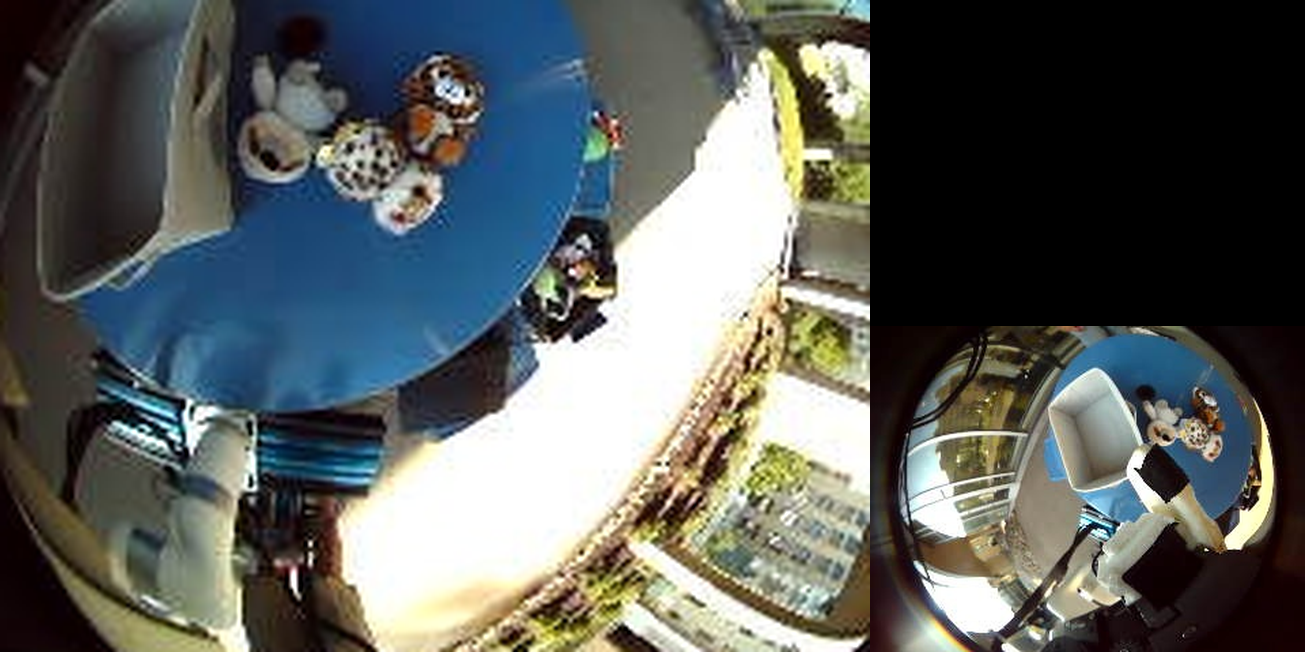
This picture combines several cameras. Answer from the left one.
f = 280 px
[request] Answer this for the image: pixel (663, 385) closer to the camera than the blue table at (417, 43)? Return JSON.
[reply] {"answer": false}
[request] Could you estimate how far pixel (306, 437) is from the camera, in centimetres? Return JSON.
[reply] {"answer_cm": 47.5}
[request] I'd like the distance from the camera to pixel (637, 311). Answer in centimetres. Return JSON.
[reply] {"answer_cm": 181.6}
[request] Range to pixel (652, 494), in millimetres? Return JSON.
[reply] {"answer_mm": 3371}
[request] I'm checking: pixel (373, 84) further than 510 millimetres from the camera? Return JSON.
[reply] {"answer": false}
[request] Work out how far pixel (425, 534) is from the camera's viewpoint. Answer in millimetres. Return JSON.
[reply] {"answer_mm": 1620}
